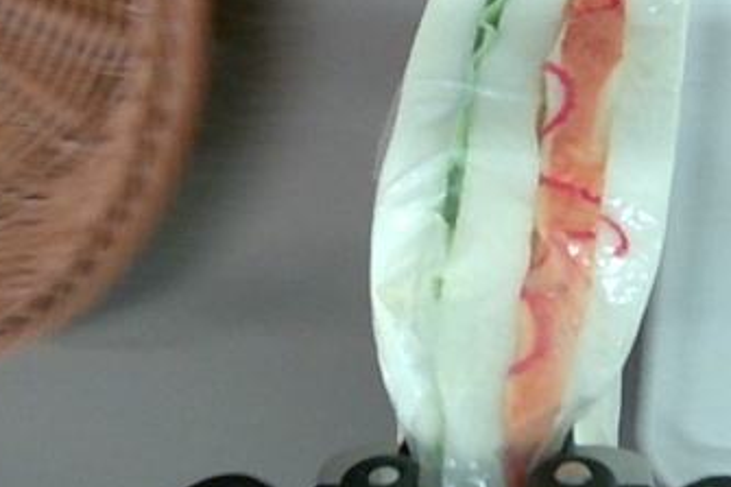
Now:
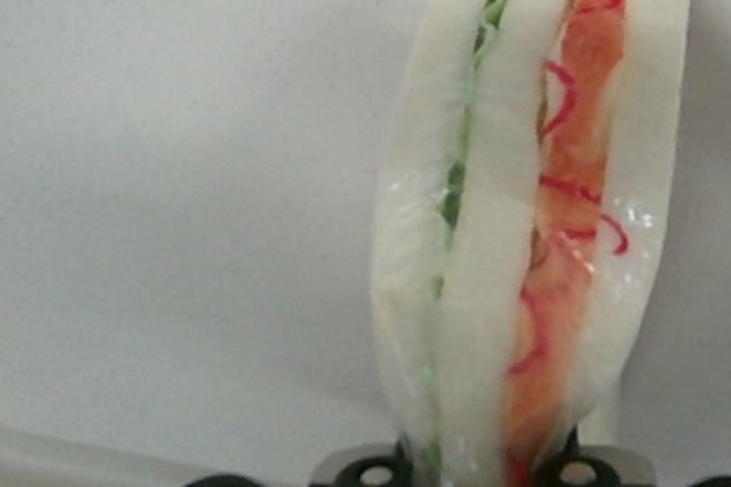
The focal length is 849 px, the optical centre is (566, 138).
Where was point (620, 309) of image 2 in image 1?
moved
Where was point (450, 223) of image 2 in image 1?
moved
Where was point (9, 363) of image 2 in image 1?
[724, 397]
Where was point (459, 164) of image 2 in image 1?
moved
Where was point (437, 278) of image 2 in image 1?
moved
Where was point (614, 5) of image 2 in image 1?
moved
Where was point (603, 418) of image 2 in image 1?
moved
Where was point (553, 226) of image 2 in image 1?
moved
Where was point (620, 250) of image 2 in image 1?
moved
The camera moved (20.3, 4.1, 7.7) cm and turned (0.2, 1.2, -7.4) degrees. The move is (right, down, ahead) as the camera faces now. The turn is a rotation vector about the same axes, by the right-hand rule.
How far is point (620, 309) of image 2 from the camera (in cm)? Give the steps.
In image 1: it moved, so can't triangulate
Estimated depth ≈ 13.5 cm
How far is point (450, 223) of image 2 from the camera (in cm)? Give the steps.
In image 1: it moved, so can't triangulate
Estimated depth ≈ 13.8 cm
